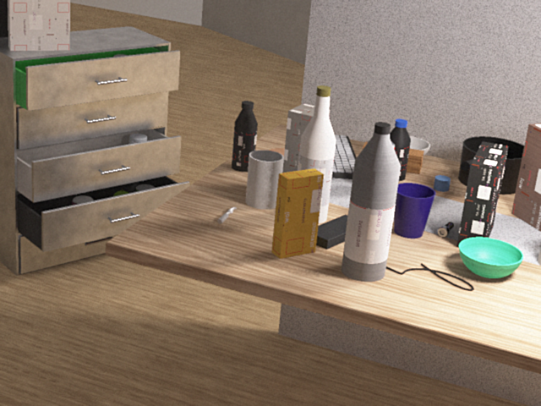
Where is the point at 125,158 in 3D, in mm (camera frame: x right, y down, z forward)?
(-518, -159, 3504)

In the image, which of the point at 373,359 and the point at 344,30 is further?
the point at 373,359

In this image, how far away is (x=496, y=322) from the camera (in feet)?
5.967

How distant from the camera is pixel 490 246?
81.01 inches

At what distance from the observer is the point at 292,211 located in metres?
1.960

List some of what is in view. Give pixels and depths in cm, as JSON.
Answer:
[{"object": "bowl", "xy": [490, 255], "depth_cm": 205.4}, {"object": "box", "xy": [483, 191], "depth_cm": 205.6}]

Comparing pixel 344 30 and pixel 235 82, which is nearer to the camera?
pixel 344 30

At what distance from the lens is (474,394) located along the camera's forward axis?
305.0 cm

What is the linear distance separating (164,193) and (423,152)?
4.300 ft

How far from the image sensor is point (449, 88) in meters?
2.790

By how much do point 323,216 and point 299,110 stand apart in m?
0.264

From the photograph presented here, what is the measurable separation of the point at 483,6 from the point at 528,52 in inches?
6.93

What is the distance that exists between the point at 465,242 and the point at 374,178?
31.3 centimetres

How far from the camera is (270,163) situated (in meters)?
2.181

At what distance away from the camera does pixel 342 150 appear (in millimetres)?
2588

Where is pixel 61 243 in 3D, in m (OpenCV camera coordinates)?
(-0.718, 0.138, 3.366)

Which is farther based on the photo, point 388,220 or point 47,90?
point 47,90

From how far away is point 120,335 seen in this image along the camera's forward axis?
3.198 meters
